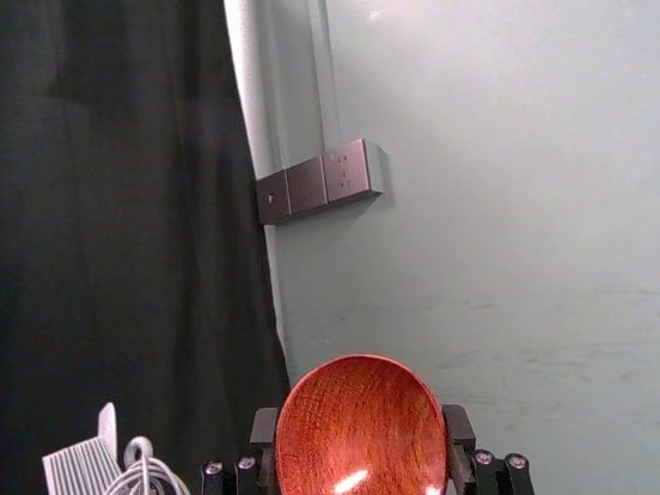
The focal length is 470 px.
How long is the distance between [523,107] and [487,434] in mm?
456

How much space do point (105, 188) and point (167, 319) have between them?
249 mm

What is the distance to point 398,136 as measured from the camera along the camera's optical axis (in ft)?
2.459

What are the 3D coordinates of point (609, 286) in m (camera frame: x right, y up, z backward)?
(0.339, -0.047, -0.569)

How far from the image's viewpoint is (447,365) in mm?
704

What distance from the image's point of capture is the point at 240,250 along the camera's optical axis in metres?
0.899

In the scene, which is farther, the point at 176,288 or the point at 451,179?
the point at 176,288

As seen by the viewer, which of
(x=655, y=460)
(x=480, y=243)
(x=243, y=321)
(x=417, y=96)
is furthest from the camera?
(x=243, y=321)

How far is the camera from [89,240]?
769 millimetres

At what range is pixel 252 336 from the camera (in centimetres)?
88.1

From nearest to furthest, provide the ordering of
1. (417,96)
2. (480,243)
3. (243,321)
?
(480,243), (417,96), (243,321)

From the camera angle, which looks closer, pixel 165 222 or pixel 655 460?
pixel 655 460

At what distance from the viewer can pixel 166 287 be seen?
83.3 centimetres

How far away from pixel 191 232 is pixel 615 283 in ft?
2.219

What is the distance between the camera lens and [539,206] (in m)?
0.618

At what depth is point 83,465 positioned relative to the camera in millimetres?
235

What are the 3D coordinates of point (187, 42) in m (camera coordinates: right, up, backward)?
(-0.277, 0.398, -0.909)

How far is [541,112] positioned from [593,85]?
66mm

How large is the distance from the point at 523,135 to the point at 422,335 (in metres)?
0.324

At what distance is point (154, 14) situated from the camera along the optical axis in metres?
0.879

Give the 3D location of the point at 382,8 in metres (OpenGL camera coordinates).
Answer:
(0.084, 0.386, -0.760)

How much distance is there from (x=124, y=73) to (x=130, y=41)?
0.065 m

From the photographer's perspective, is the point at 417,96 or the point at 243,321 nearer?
the point at 417,96
